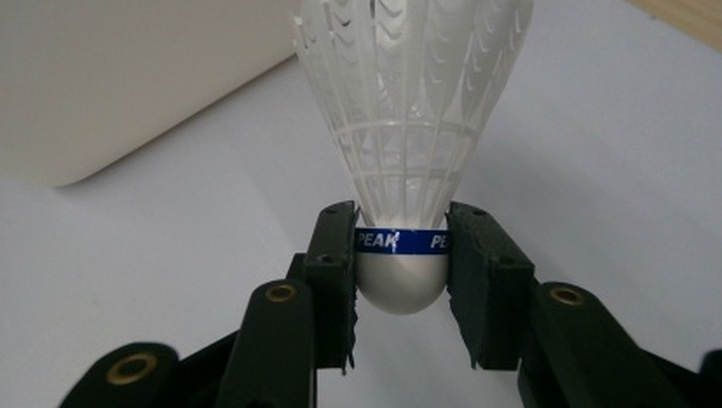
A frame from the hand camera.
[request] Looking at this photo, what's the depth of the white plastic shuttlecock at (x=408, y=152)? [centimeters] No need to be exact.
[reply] It's 9cm away.
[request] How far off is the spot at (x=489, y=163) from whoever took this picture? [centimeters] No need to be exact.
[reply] Estimated at 19cm.
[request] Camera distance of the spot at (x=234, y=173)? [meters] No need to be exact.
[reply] The camera is 0.21m from the spot at (x=234, y=173).
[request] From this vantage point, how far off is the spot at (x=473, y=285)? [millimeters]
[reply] Close to 80mm.
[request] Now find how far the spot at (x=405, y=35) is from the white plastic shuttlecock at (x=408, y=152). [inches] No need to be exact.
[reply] About 1in, straight-line.
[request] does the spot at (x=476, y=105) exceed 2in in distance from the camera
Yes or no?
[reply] Yes.
